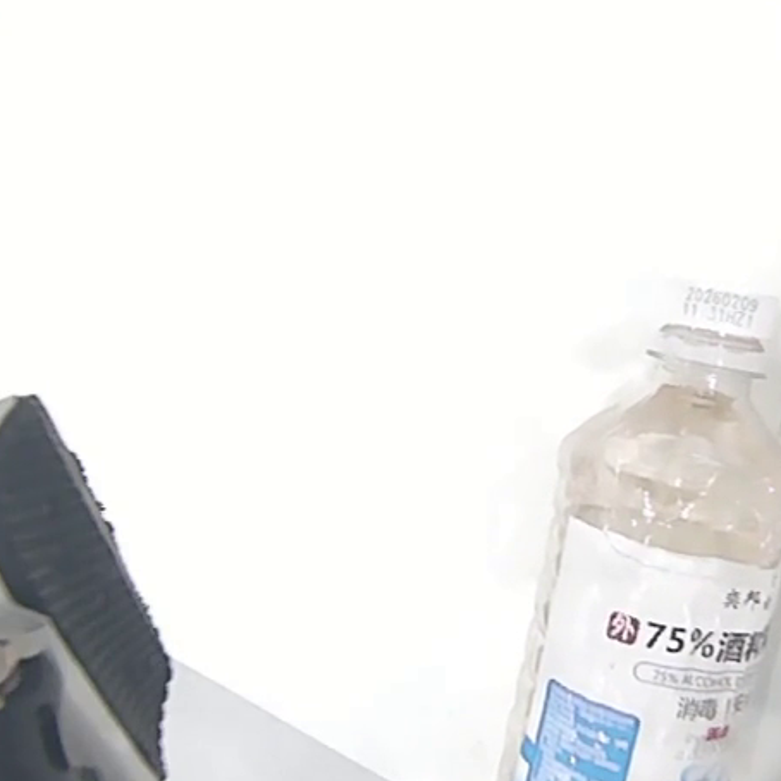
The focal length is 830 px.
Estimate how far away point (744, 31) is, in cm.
22.8
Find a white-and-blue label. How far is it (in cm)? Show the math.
Location: (656, 642)
Edges: (536, 686), (731, 729)
Apparent span = sqrt((731 - 536)^2 + (729 - 686)^2) = 200 px
Physical span ≈ 5.1 cm
Depth = focal length * physical span / apparent span = 830 * 5.1 / 200 = 21.2 cm
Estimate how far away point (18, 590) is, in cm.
9.2
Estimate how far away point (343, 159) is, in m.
0.263
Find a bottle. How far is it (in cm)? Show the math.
Location: (678, 491)
Edges: (541, 590), (768, 638)
Apparent span = sqrt((768 - 541)^2 + (638 - 590)^2) = 232 px
Physical span ≈ 5.9 cm
Depth = focal length * physical span / apparent span = 830 * 5.9 / 232 = 21.1 cm
